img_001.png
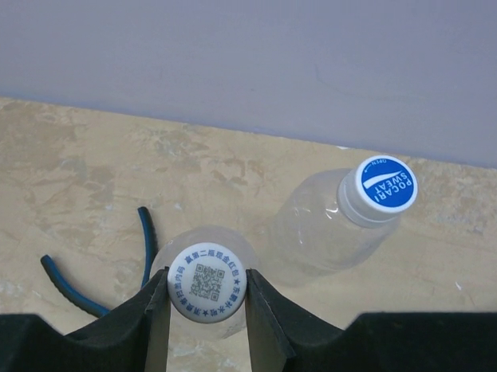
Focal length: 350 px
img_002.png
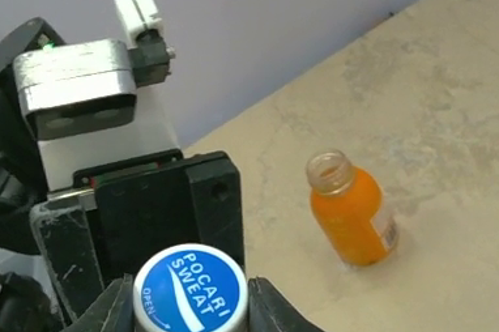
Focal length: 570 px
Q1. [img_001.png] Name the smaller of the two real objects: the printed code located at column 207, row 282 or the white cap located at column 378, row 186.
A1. The printed code.

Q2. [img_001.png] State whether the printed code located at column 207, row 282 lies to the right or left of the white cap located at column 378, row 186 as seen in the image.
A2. Left.

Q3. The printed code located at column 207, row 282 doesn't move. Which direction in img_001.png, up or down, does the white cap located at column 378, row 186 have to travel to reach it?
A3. Down.

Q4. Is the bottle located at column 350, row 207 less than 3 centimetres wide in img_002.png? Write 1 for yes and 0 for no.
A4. 0

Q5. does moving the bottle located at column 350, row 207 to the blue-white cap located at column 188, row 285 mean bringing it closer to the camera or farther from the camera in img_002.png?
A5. Closer.

